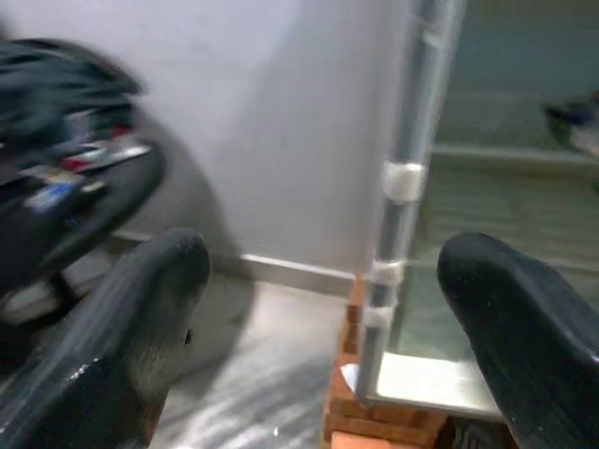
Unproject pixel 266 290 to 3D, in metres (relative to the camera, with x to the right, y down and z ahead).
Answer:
(-0.105, 0.192, 1.122)

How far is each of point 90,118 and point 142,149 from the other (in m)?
0.114

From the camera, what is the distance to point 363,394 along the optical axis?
621 mm

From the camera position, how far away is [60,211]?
61.1 cm

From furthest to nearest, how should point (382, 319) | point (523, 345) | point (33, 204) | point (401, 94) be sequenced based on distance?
point (33, 204)
point (382, 319)
point (401, 94)
point (523, 345)

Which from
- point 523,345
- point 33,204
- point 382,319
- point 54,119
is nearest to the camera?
point 523,345

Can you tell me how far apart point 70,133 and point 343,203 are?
1.942 ft

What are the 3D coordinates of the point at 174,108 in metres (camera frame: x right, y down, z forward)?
(-0.301, -0.277, 0.897)

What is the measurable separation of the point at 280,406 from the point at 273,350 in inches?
5.64

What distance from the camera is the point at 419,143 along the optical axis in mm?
346

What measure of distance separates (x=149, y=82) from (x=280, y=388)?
0.777 meters

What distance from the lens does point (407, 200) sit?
1.248 feet

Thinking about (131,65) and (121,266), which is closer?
(121,266)

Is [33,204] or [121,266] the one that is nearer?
[121,266]

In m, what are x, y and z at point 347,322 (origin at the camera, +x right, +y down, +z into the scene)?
(0.105, 0.224, 0.878)

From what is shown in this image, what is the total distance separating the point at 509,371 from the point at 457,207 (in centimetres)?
58.5

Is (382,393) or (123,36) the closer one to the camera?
(382,393)

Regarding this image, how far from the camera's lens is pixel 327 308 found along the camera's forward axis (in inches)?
42.18

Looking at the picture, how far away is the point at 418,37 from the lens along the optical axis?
11.41 inches

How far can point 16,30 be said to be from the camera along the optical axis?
0.889m

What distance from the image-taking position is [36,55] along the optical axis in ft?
2.506

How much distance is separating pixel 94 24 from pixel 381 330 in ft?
2.888

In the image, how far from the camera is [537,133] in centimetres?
45.1
